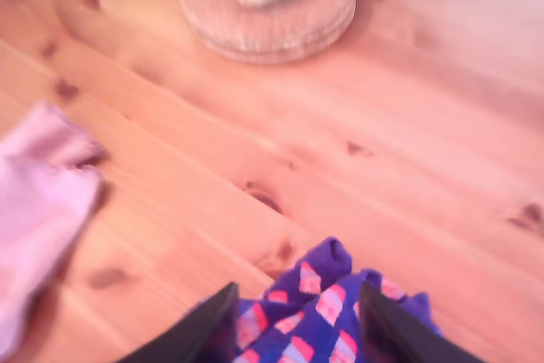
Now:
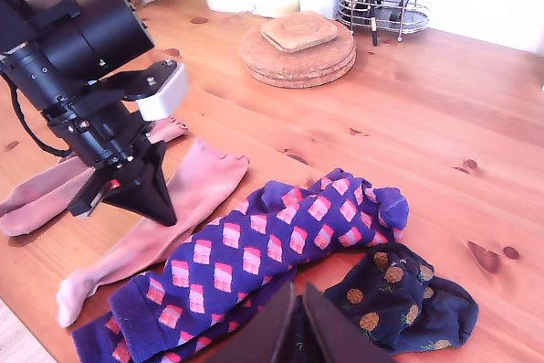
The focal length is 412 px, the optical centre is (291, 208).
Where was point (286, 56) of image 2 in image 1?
[249, 13]
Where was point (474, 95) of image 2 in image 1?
[533, 77]
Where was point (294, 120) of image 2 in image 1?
[263, 125]
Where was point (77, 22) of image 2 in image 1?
moved
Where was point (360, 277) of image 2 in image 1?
out of view
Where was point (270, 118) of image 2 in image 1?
[228, 122]
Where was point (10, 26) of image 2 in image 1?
moved
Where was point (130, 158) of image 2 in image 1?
out of view
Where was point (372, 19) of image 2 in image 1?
out of view
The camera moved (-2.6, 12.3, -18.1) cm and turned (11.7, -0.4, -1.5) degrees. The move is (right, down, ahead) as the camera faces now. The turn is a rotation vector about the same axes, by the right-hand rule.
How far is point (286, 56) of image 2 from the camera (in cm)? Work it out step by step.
Match in image 1: (249, 13)
Lens distortion: small
Corrected for the turn = (249, 13) rotated by (-11.7, 0.4, 1.5) degrees = (258, 107)
Parallax in y = 107 - 56 = 51 px
Pixels from centre = 107 - 208 = -101 px
Depth = (focal length * move down - pixels from centre * move ahead) / parallax = (412 * 12.3 - (-101) * (-18.1)) / 51 = (5067.6 - 1828.1) / 51 = 3239.5 / 51 = 63.5 cm
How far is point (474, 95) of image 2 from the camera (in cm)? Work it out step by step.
Match in image 1: (533, 77)
Lens distortion: small
Corrected for the turn = (533, 77) rotated by (-11.7, 0.4, 1.5) degrees = (529, 171)
Parallax in y = 171 - 95 = 76 px
Pixels from centre = 171 - 208 = -37 px
Depth = (focal length * move down - pixels from centre * move ahead) / parallax = (412 * 12.3 - (-37) * (-18.1)) / 76 = (5067.6 - 669.7) / 76 = 4397.9 / 76 = 57.9 cm
